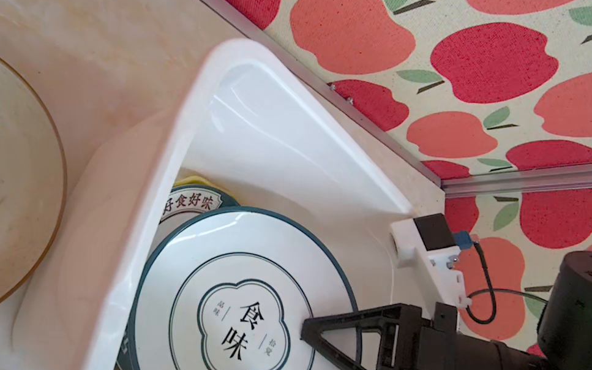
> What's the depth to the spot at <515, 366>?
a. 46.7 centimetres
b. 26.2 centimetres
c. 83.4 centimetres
b. 26.2 centimetres
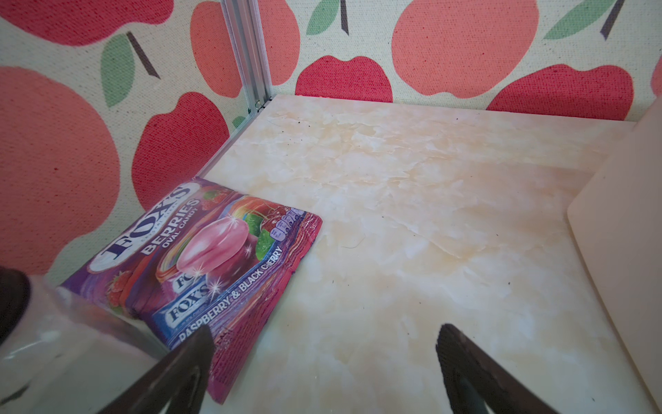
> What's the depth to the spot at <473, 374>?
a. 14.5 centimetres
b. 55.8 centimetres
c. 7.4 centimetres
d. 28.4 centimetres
c. 7.4 centimetres
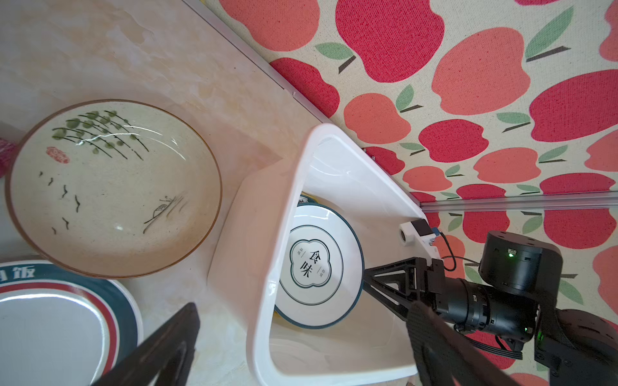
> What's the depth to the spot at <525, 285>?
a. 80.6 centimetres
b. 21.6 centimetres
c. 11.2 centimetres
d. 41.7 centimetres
b. 21.6 centimetres
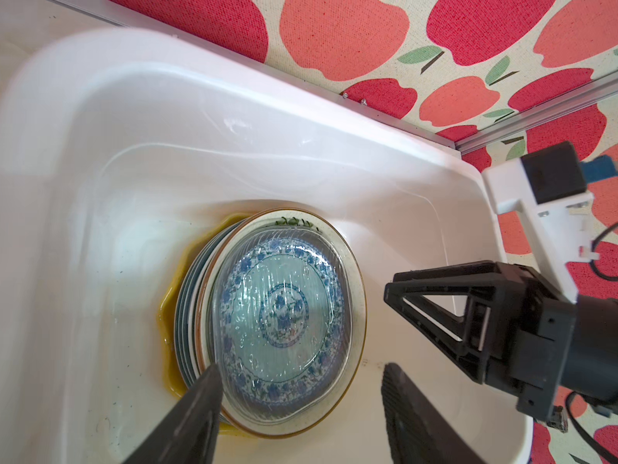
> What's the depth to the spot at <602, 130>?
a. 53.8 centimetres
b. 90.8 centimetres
a. 53.8 centimetres
